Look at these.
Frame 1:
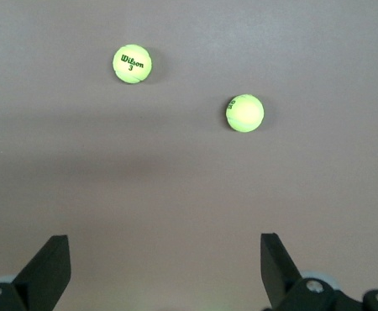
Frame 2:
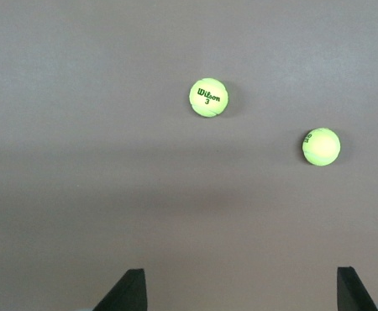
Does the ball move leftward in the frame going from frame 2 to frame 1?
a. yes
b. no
a
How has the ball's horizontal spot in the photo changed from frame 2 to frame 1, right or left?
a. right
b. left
b
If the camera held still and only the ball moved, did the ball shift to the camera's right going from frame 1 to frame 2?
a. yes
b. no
a
